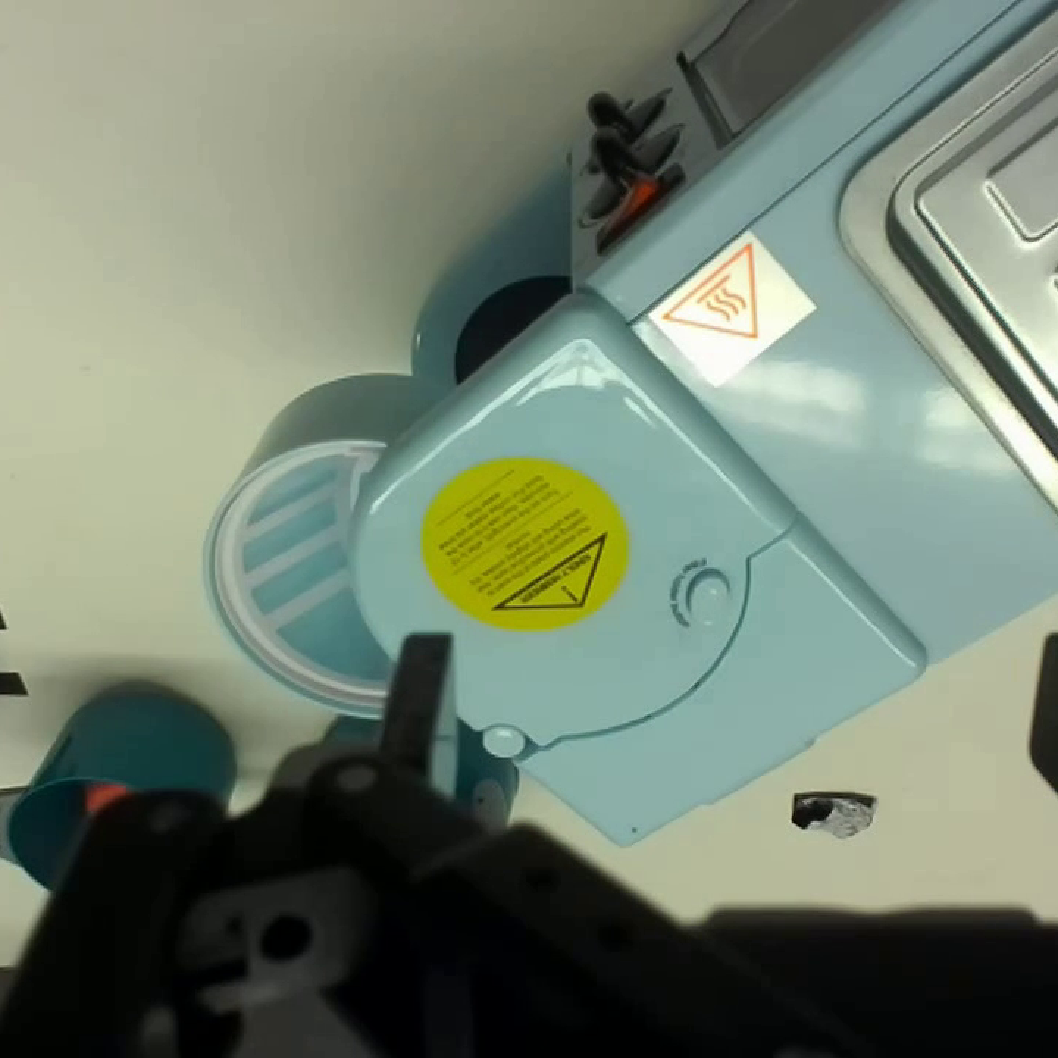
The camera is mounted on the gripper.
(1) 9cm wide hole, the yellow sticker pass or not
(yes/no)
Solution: yes
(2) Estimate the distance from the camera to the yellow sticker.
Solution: roughly 33.5cm
